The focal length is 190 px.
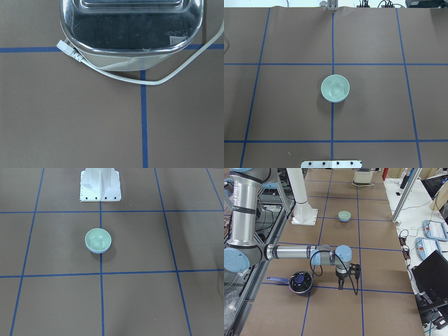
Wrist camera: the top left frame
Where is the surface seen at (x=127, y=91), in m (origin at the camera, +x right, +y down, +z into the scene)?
(0.031, 0.014, 0.379)

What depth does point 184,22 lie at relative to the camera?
0.641 feet

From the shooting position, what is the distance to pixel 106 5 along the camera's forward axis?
198mm

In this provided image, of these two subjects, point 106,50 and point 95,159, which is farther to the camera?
point 95,159

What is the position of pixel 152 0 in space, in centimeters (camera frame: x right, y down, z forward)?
(4.2, -8.7, 19.7)

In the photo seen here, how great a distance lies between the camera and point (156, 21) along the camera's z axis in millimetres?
195

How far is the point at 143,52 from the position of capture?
197 mm

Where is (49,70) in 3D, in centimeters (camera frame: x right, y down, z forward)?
(-12.7, -2.7, 38.3)

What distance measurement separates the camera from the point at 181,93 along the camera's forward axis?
1.239ft

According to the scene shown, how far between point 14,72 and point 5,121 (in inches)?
3.91

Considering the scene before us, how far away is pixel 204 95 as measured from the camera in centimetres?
37.7

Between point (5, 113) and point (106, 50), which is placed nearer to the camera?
point (106, 50)

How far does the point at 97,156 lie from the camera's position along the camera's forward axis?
1.231 feet

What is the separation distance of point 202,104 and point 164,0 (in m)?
0.252

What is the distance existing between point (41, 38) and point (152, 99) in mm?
256

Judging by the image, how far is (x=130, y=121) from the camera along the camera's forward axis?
377mm

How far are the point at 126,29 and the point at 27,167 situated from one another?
338 mm

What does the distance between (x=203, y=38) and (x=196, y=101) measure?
0.127m

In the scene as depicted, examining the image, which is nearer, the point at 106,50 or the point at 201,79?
the point at 106,50

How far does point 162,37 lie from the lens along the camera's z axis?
195 millimetres

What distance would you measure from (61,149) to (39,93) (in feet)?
0.388
